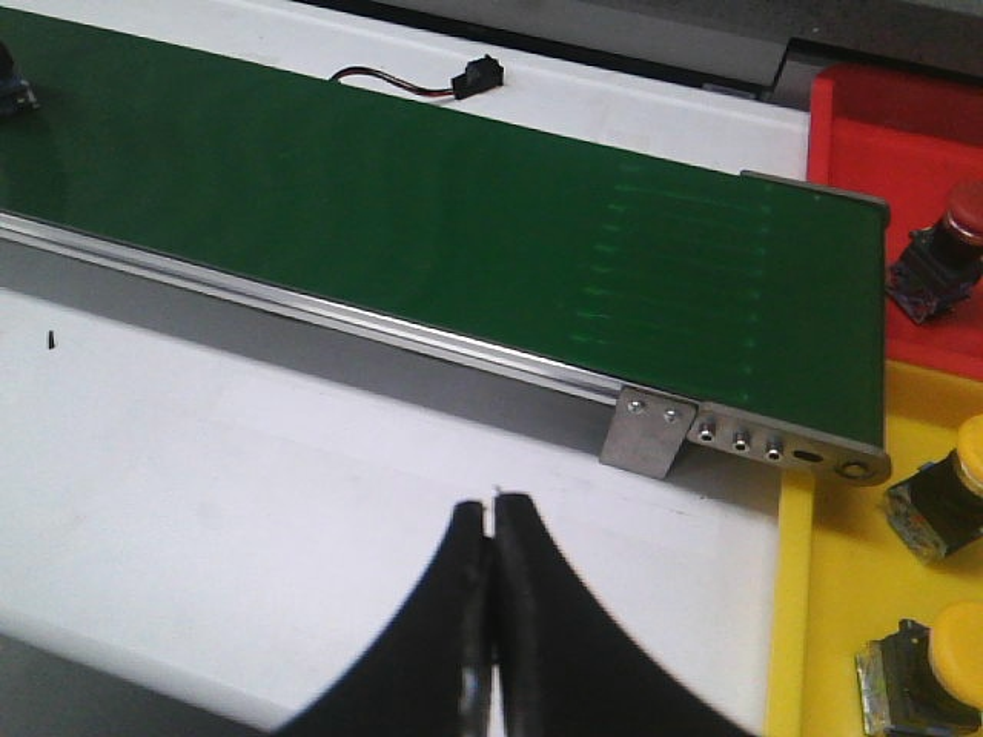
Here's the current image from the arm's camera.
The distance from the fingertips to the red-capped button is 15.1 inches.
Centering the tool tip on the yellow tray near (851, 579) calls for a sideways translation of 6.4 inches to the right.
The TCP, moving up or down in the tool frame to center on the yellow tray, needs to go 5.9 inches down.
